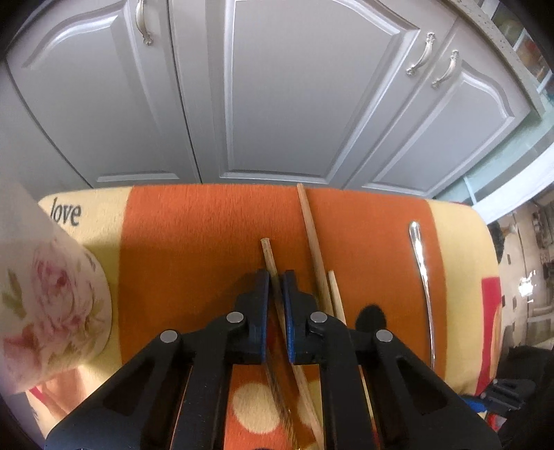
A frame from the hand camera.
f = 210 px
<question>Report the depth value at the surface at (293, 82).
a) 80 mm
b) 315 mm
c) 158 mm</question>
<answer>b</answer>
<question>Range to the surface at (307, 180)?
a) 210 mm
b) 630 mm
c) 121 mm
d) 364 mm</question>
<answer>b</answer>
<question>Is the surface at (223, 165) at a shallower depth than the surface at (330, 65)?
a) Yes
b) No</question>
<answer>b</answer>
